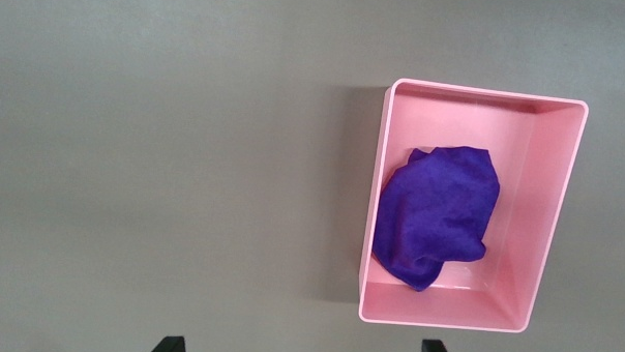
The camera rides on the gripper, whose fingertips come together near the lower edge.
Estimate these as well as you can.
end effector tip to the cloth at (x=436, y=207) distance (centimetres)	44.9
